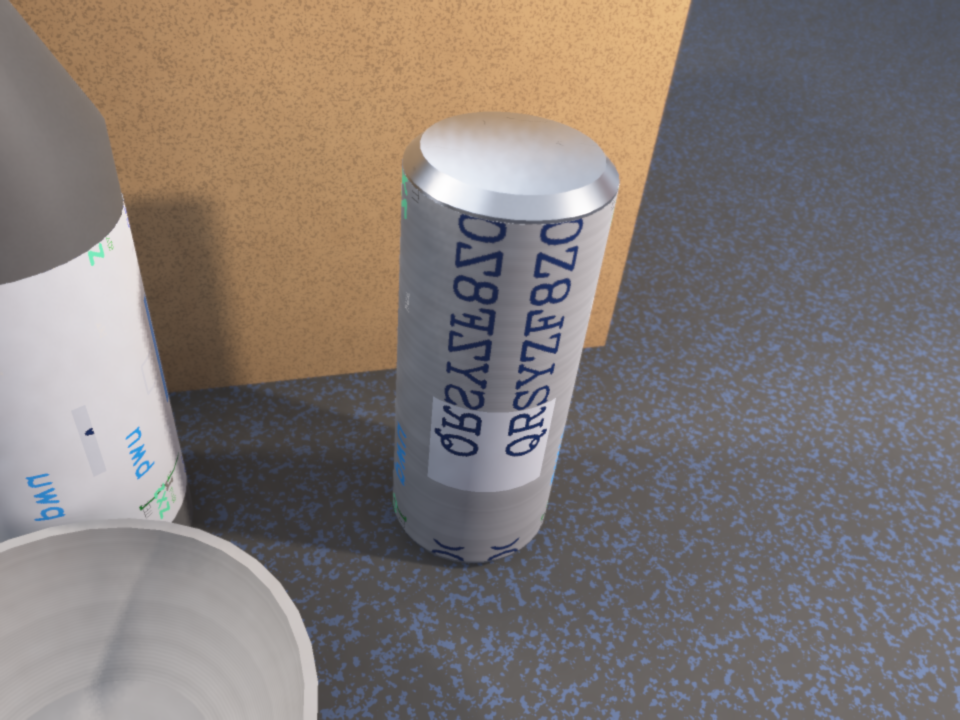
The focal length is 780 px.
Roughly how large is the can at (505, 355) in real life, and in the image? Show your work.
Physical size ≈ 13.7 cm
Edge pixels: (500, 558), (512, 112)
Size in the image = sqrt((512 - 500)^2 + (558 - 112)^2) = 446 px
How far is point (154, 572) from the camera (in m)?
0.211
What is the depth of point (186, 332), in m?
0.287
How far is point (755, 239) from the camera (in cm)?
43.7
